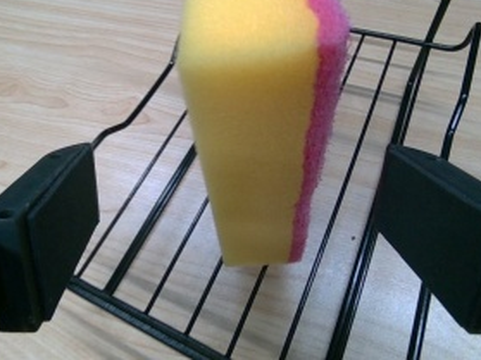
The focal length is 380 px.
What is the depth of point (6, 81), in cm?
29.8
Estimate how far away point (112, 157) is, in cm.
23.7
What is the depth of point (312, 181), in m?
0.096
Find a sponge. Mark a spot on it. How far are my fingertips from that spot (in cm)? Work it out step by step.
Where the fingertips would meet: pixel (235, 175), depth: about 11.2 cm
Sponge: pixel (256, 102), depth: about 7.2 cm
Forward = object depth - fingertip depth = 7.2 - 11.2 = -4.0 cm
Right of the fingertips: about 0.1 cm
Down from the fingertips: about -1.6 cm
Straight-line distance = sqrt(forward^2 + right^2 + down^2) = sqrt((-4.0)^2 + 0.1^2 + (-1.6)^2) = 4.3 cm
